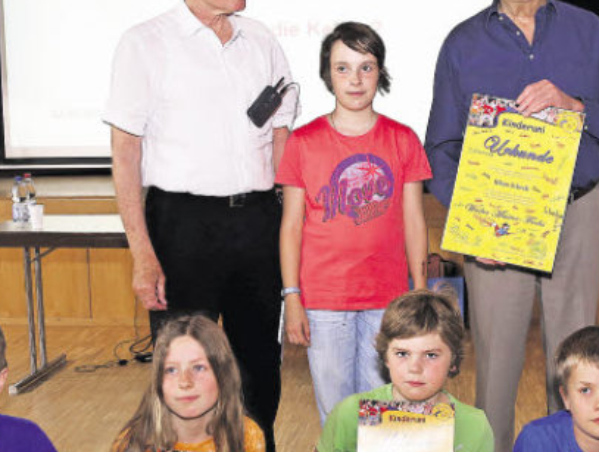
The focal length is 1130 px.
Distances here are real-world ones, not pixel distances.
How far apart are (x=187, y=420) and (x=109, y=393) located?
2356 mm

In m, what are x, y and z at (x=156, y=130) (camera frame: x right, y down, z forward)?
(-0.34, -0.23, 2.80)

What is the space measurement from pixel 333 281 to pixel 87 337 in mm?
2969

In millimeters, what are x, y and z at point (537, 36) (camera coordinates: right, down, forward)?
(560, -446, 2646)

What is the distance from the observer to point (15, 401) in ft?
14.5

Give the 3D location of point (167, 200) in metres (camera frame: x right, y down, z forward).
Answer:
(-0.32, -0.06, 2.78)

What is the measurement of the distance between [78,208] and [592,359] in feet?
13.1

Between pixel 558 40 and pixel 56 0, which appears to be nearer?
pixel 558 40

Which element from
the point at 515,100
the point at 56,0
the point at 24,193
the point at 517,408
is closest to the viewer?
the point at 515,100

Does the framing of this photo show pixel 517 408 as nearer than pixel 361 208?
No

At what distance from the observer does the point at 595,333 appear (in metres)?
2.13

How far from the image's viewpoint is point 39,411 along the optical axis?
4.24 meters

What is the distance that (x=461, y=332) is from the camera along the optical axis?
2231mm

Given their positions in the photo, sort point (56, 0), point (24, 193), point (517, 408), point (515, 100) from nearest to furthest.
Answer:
point (515, 100) < point (517, 408) < point (24, 193) < point (56, 0)

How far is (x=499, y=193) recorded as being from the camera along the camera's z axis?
2.57m

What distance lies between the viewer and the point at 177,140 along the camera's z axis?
277 centimetres

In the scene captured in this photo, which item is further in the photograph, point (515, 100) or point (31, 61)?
point (31, 61)

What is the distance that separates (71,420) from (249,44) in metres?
1.82

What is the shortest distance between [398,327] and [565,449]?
0.41 m

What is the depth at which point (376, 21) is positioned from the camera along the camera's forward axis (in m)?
6.36

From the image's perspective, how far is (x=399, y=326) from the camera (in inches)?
85.9

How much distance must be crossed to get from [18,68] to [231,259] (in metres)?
4.35

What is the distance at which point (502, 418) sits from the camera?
9.08 ft
